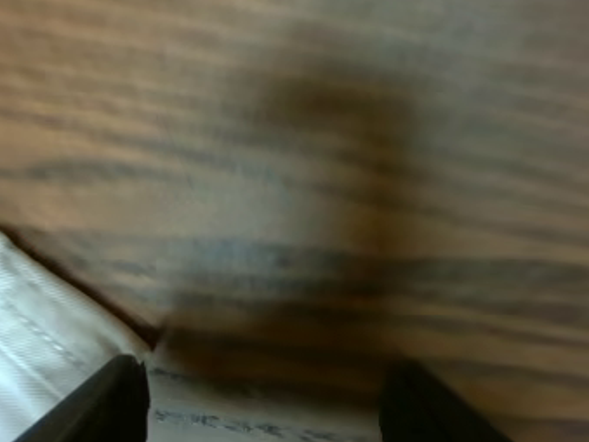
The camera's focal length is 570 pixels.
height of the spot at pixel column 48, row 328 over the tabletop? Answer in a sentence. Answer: Relative to the tabletop, the height of the spot at pixel column 48, row 328 is 0.0 cm.
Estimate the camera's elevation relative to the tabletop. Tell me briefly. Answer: The lens's height over the tabletop is 10.2 cm.
